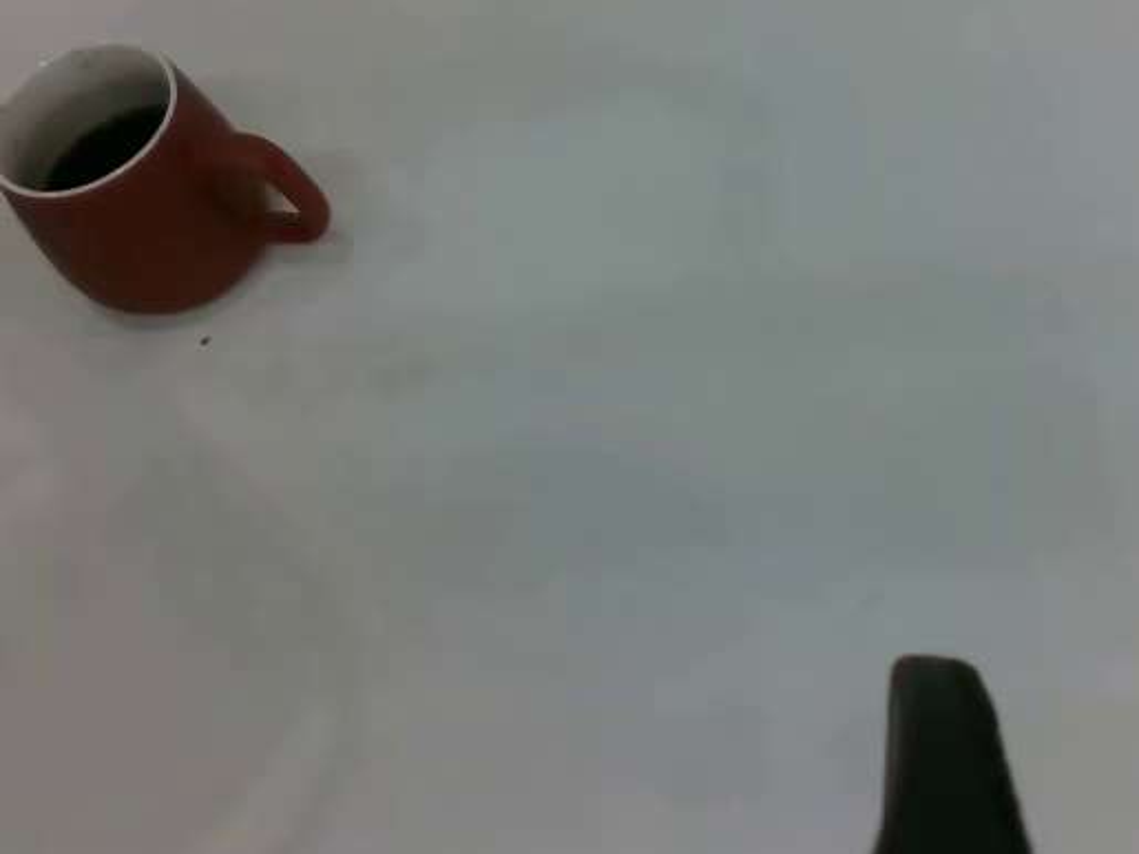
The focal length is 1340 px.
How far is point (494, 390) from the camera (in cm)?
56.4
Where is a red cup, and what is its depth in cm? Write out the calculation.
Pixel: (122, 195)
Opposite edges: (59, 271), (218, 112)
Span in the image = √((218 − 59)² + (271 − 112)²) = 225 px
True span ≈ 9.5 cm
Distance from the camera = focal length × true span / span in the image = 1340 × 9.5 / 225 = 56.6 cm
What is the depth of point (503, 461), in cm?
54.7
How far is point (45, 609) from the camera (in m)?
0.538
